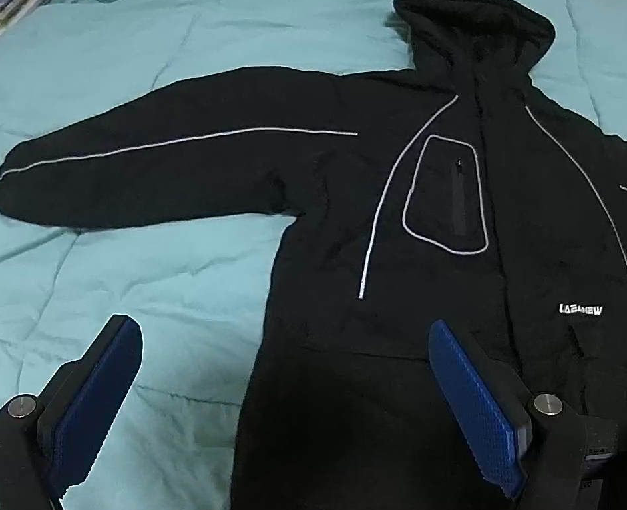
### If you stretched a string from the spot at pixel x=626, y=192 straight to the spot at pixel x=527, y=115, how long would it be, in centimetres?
Close to 19.8 cm.

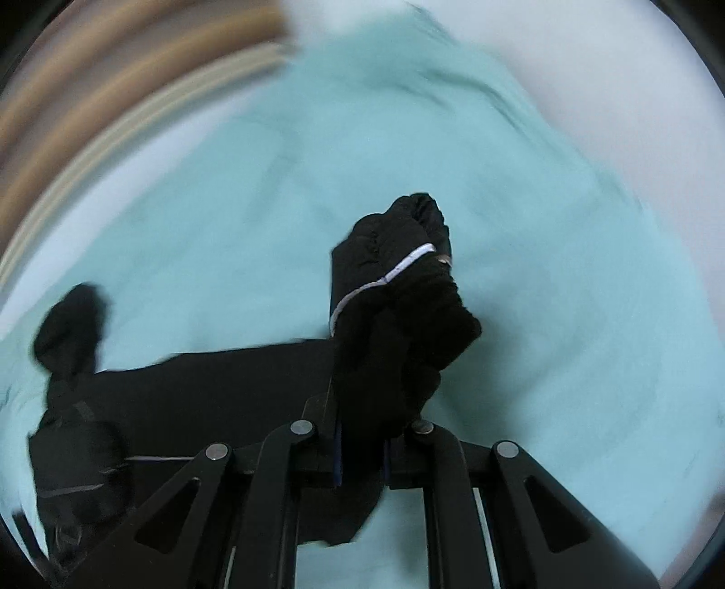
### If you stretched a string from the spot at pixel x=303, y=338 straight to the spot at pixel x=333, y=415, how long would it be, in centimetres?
Close to 23.2 cm.

